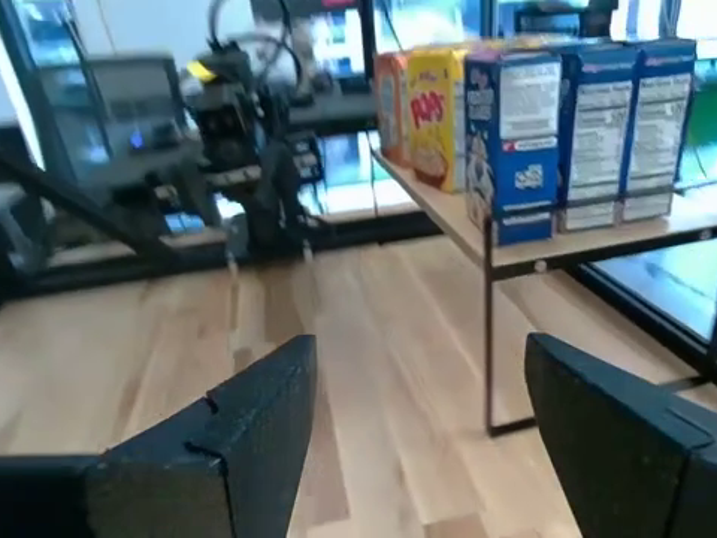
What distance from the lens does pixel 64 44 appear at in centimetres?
250.7

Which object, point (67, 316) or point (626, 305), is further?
point (67, 316)

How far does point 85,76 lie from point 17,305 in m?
1.215

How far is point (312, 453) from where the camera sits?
14.98 inches

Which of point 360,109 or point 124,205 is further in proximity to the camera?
point 360,109

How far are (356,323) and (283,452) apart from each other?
0.466 metres

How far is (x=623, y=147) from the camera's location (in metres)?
0.321

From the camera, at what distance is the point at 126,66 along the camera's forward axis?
62.64 inches

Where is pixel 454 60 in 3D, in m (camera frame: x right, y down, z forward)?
(0.082, -0.176, 0.405)

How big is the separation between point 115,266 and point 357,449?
50.6cm

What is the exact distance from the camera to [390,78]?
1.751 feet

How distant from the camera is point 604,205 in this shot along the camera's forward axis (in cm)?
33.8

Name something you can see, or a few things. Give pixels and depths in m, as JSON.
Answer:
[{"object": "blue boxes", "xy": [581, 121], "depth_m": 0.310}]

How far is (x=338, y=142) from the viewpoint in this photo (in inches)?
42.75

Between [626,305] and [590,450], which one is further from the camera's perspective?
[626,305]

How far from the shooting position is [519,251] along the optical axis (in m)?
0.326

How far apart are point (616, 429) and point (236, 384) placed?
5.9 centimetres

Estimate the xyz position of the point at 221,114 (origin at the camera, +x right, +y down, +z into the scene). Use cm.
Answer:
(-13.8, -15.7, 49.9)
